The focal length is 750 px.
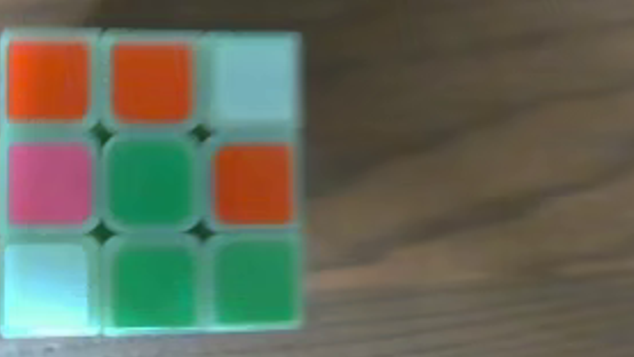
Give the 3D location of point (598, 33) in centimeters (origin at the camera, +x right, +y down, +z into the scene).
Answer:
(7.9, -4.1, 21.8)

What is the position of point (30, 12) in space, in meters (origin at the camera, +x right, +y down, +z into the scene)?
(-0.073, -0.043, 0.184)

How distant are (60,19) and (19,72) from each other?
2.40 inches

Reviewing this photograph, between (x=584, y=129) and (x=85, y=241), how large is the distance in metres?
0.146

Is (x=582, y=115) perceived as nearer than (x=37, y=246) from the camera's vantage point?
No

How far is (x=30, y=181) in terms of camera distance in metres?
0.130

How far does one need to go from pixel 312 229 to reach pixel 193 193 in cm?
6.7

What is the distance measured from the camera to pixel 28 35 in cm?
13.0

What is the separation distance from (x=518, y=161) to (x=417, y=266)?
0.041m

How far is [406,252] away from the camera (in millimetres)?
204

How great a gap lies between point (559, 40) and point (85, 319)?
152 mm

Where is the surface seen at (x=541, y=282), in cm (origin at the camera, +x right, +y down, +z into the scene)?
(6.1, 2.9, 21.2)

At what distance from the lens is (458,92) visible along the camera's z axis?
0.683 feet

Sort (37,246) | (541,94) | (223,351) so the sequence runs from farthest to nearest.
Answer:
(541,94) → (223,351) → (37,246)

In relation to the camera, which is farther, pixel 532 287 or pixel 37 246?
pixel 532 287

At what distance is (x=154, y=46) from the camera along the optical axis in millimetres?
135

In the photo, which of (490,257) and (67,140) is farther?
(490,257)

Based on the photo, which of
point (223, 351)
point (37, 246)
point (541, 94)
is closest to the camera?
point (37, 246)

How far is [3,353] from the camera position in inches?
7.12

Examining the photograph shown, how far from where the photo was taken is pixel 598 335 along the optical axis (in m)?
0.216

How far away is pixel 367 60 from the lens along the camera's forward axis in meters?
0.203

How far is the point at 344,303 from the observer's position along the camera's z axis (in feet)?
0.657

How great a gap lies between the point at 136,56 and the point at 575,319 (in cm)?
14.5
